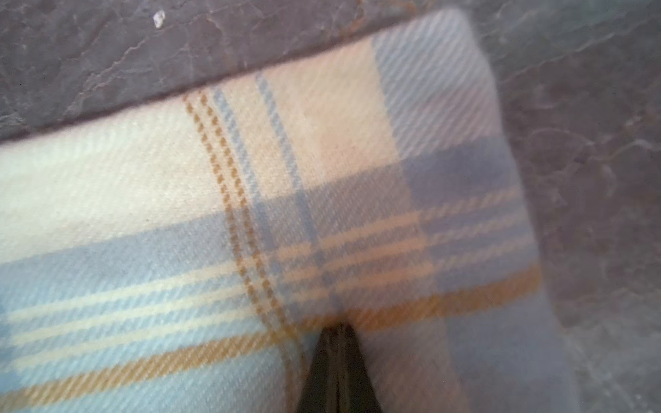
The camera sees point (615, 50) at a depth of 9.6 cm.
Point (327, 184) appears at a camera distance of 9.5 cm.
The depth at point (525, 43) is 9.8 cm.
